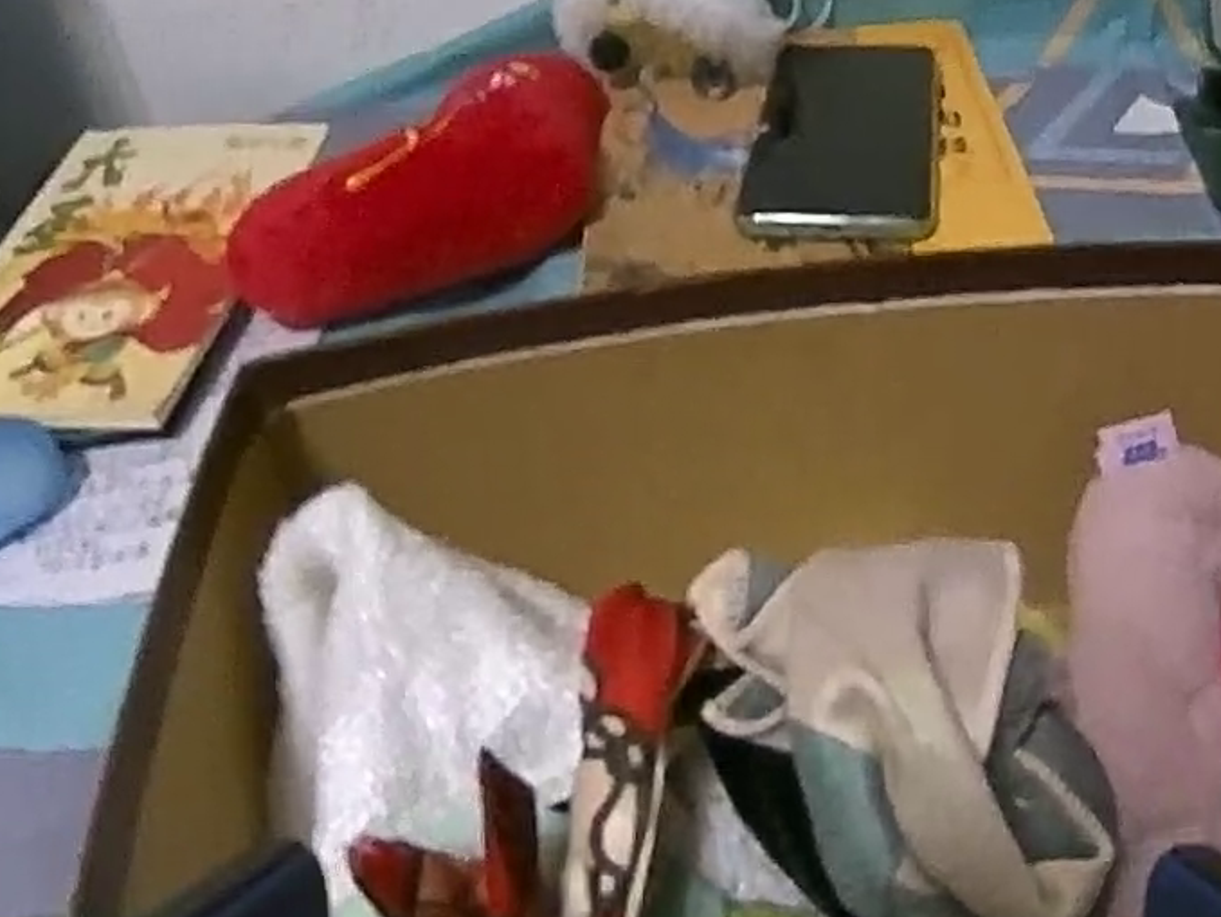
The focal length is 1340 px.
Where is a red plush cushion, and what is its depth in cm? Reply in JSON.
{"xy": [420, 209], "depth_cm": 47.6}
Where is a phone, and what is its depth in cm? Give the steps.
Location: (843, 137)
Edge pixels: (751, 142), (943, 146)
Apparent span = sqrt((943 - 751)**2 + (146 - 142)**2) = 192 px
Real span ~ 7.8 cm
Depth = focal length * real span / apparent span = 1340 * 7.8 / 192 = 54.4 cm
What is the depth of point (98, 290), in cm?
50.0
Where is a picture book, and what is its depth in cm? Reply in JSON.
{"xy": [87, 290], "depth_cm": 50.0}
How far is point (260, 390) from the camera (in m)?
0.284
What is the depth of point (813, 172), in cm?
50.7
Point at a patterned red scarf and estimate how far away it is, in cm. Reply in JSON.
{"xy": [609, 777], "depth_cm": 23.6}
